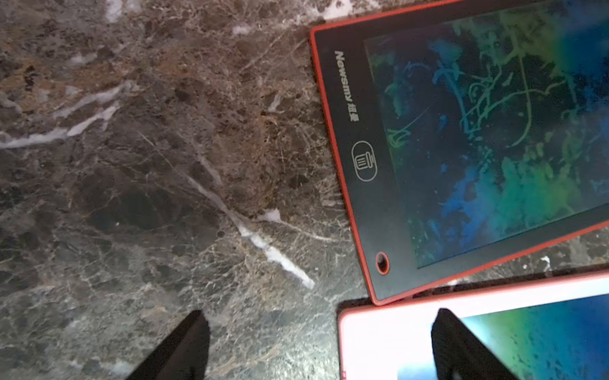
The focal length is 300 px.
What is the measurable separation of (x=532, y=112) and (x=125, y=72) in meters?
0.22

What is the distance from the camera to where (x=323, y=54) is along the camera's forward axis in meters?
0.15

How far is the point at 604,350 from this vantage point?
172 mm

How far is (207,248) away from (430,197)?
4.74 inches

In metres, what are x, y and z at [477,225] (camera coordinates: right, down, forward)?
(0.097, 0.018, 0.163)

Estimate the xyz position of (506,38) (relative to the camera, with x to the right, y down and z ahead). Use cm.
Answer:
(11.8, -8.3, 15.9)

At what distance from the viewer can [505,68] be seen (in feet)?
0.52

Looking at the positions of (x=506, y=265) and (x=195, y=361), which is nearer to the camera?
(x=195, y=361)

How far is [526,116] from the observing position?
6.39 inches

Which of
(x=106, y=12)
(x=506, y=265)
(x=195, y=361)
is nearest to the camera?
(x=195, y=361)

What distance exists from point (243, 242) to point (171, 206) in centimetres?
4.0

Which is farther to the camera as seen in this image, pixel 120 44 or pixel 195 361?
pixel 120 44

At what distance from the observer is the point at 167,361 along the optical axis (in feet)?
0.26

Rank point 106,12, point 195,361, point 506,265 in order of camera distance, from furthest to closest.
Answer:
point 506,265, point 106,12, point 195,361

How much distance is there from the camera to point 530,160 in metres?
0.16

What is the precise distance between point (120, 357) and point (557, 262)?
24.2 cm

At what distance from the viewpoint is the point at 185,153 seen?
0.15 metres

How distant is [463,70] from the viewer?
0.517 ft

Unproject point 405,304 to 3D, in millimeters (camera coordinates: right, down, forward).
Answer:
(54, 57, 163)

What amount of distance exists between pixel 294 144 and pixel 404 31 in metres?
0.09

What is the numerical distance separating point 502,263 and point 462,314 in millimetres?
38

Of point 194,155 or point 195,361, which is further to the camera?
point 194,155

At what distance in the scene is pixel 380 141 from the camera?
15.7 centimetres
